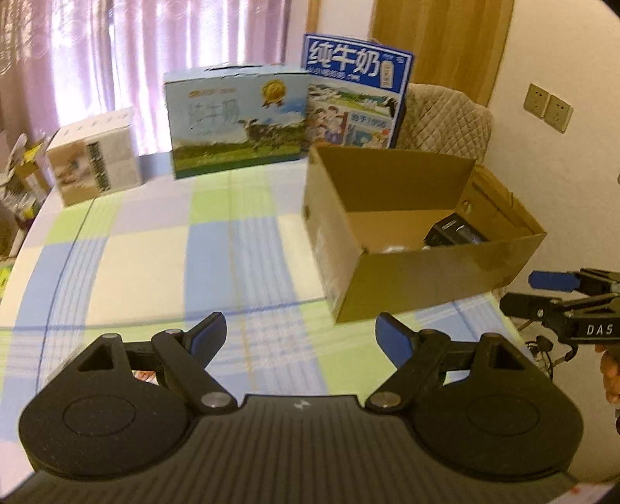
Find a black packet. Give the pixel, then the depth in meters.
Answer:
[453, 231], 0.431 meters

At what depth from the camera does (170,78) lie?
40.8cm

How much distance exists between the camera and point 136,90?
109.6 centimetres

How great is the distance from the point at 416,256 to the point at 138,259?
1.220 feet

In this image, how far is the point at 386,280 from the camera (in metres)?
0.295

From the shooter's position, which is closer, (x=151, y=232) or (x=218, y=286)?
(x=218, y=286)

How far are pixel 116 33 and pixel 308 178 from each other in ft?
4.266

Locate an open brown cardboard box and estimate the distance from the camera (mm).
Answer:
(419, 271), 295 mm

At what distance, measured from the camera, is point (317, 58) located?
0.502m

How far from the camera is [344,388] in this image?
0.287 m

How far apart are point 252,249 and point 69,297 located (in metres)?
0.292

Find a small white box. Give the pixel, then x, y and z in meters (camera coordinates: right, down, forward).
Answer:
(97, 155), at (-0.374, -0.167, 0.413)

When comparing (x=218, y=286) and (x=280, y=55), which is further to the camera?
(x=280, y=55)

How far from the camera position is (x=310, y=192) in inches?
16.31

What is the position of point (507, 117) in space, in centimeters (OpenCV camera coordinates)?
(66.0, -41.7, 69.1)

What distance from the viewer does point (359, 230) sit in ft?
1.549

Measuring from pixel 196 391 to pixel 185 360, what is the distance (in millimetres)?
17

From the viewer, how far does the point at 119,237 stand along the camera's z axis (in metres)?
0.404

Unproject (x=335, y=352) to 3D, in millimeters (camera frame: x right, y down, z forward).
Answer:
(39, 122, 318)
